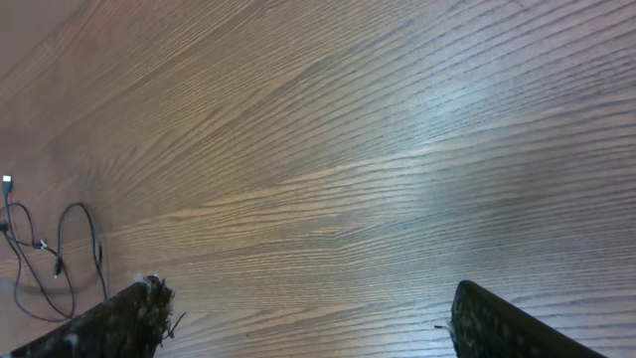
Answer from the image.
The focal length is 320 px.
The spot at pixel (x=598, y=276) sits 27.6 centimeters from the camera.
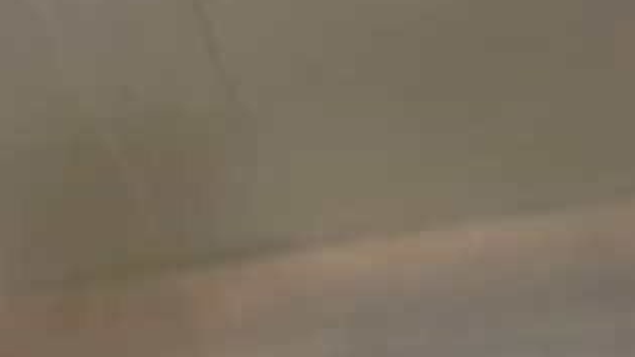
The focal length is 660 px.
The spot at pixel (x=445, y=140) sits 66.4 centimeters from the camera.
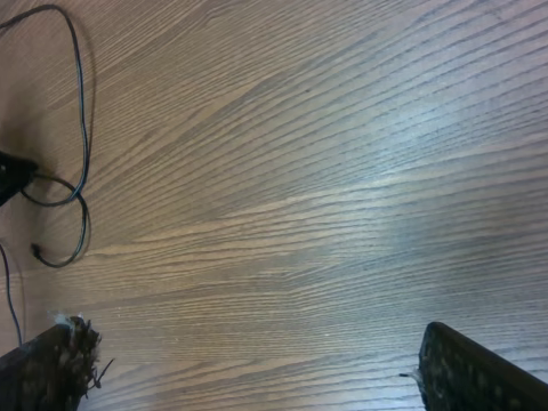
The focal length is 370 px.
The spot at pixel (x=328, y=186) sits 35.4 centimeters from the camera.
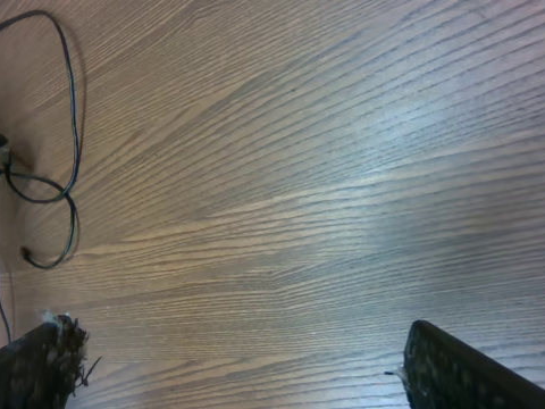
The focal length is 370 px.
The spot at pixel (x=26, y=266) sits 54.7 centimeters from the camera.
